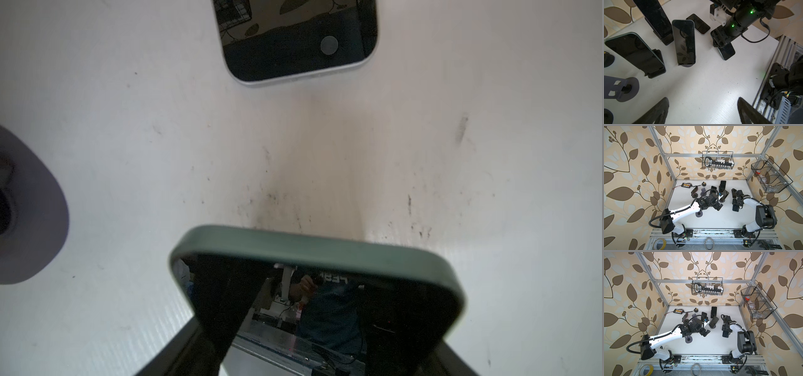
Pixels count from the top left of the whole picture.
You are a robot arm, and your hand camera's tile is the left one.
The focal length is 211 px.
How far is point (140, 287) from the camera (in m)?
0.120
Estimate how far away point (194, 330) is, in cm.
6.3
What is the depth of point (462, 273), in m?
0.122
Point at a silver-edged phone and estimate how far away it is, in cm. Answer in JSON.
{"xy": [299, 41], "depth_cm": 9.4}
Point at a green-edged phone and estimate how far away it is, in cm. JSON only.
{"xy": [313, 242], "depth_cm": 4.7}
